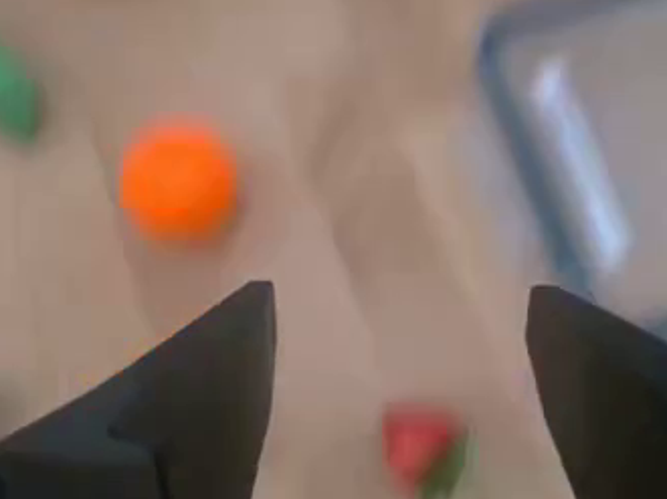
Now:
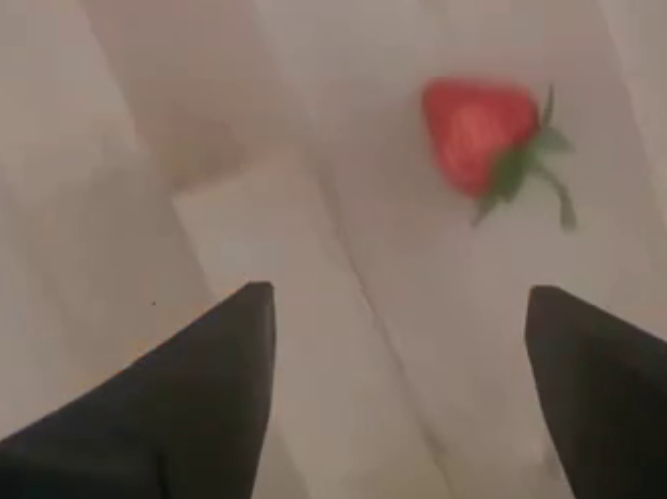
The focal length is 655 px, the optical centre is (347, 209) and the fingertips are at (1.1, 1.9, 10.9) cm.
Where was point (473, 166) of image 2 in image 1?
[410, 473]
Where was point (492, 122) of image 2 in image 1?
[422, 448]
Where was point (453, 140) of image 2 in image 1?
[398, 452]
